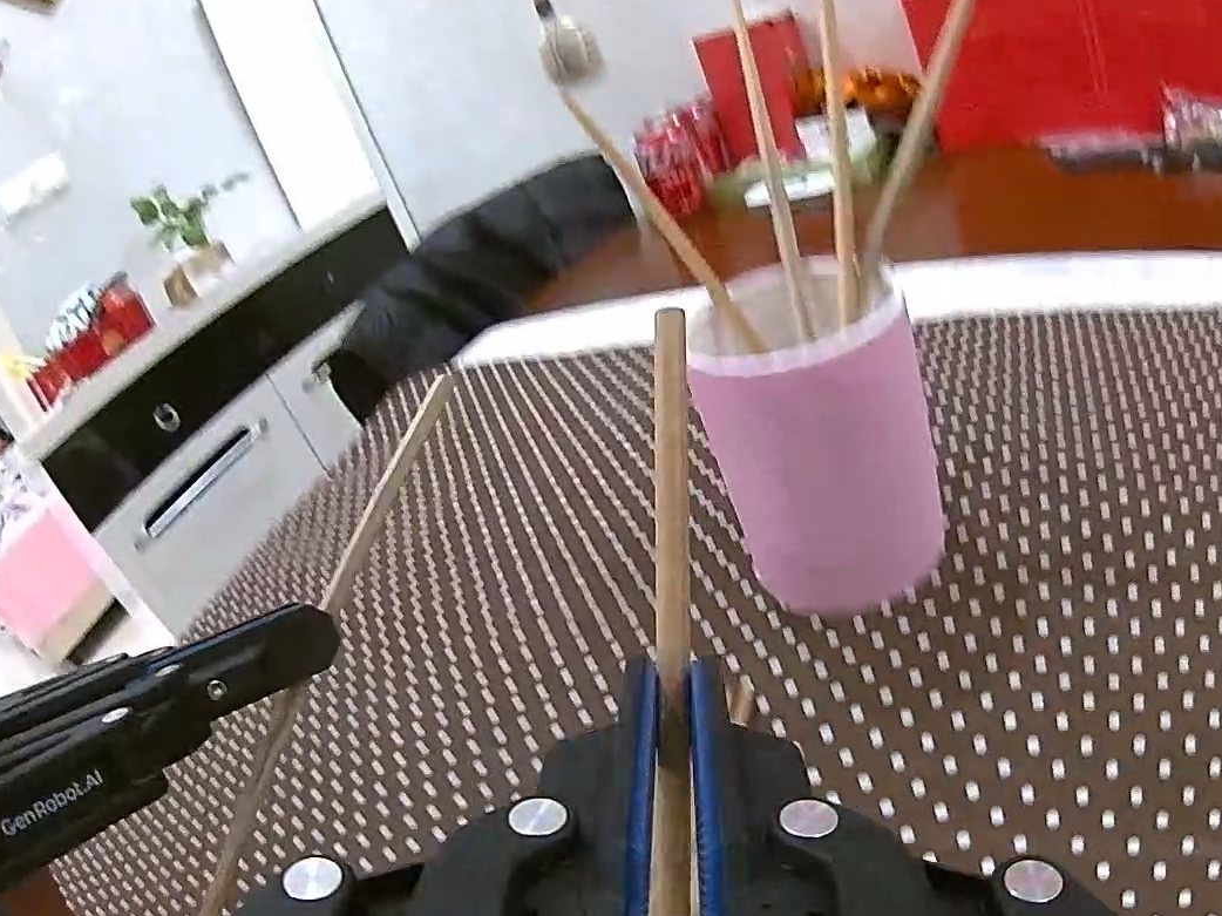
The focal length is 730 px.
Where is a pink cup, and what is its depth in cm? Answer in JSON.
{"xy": [821, 438], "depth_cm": 22.1}
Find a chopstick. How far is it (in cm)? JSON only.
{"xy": [874, 246], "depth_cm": 23.7}
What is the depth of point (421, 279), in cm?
74.2
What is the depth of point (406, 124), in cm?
122.0
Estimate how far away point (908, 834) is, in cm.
18.9
